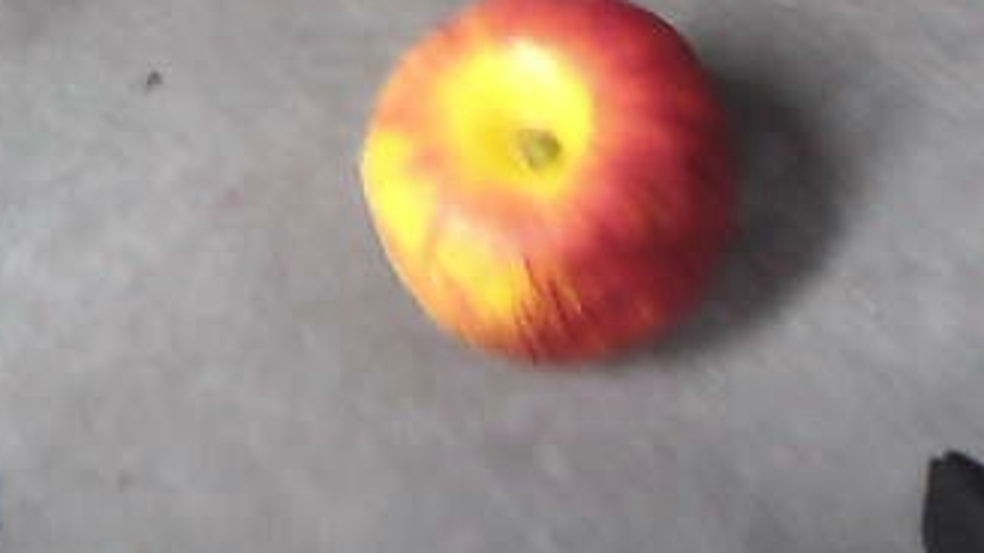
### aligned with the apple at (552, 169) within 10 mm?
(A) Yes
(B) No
(B)

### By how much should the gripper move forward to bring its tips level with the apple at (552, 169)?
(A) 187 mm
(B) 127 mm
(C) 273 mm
(B)

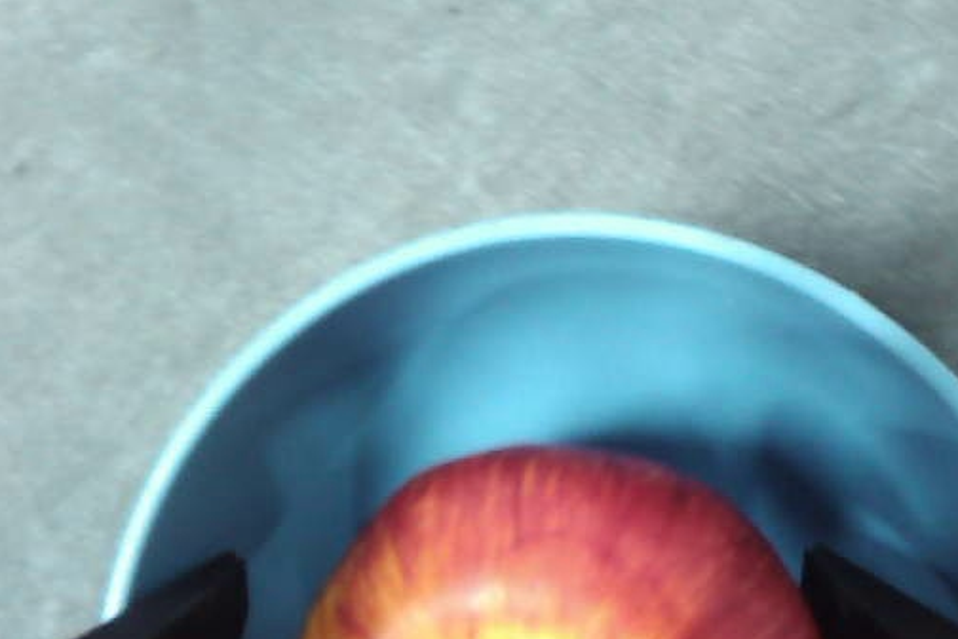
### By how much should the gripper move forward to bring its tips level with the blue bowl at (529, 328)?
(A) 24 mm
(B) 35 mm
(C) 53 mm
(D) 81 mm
(A)

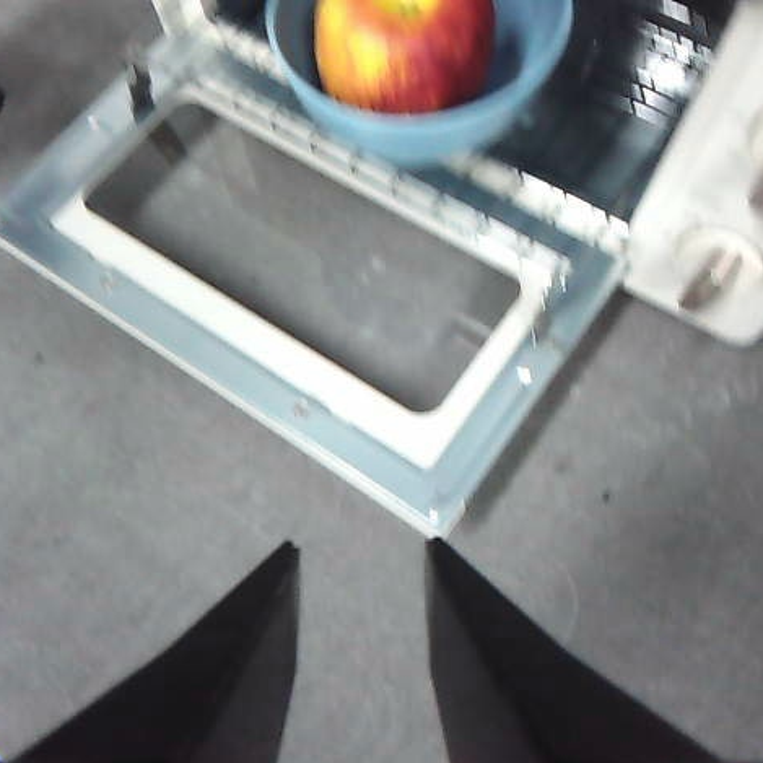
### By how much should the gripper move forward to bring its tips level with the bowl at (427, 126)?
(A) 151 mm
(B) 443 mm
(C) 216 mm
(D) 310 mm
(C)

